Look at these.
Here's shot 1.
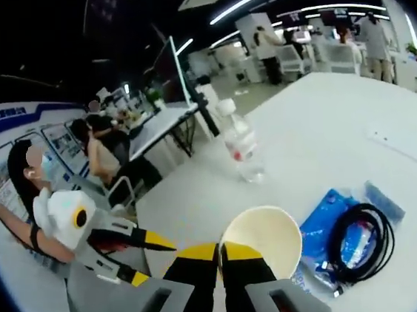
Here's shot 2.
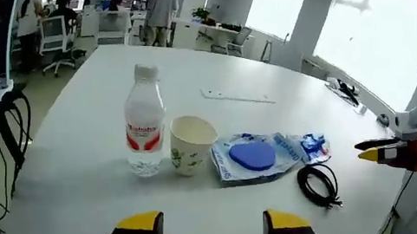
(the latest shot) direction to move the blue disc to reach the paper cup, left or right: left
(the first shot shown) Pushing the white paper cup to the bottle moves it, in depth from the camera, farther
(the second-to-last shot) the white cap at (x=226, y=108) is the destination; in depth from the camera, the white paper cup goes farther
